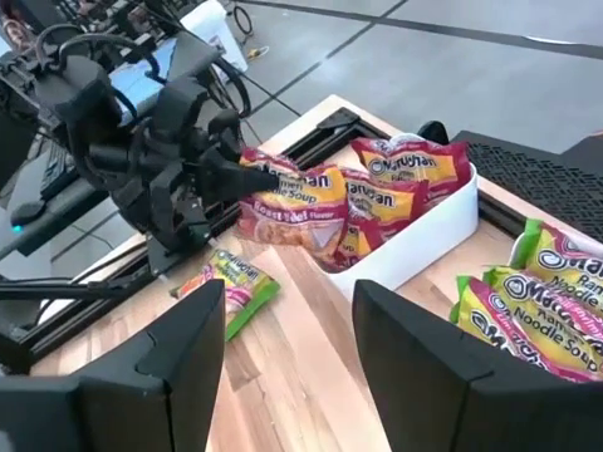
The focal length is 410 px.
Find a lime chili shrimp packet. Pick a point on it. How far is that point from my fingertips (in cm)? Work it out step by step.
Where the fingertips would meet: at (290, 298), depth ≈ 10.9 cm
Lime chili shrimp packet: at (293, 215), depth ≈ 42.1 cm
Ahead = object depth - fingertip depth = 42.1 - 10.9 = 31.2 cm
Right of the fingertips ≈ 3.3 cm
Down from the fingertips ≈ -3.2 cm
Distance = √(ahead² + right² + down²) = √(31.2² + 3.3² + (-3.2)²) = 31.5 cm
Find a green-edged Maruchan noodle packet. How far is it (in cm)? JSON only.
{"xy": [251, 288], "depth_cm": 55.3}
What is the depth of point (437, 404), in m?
0.065
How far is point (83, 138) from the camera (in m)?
0.409
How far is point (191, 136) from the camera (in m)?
0.420
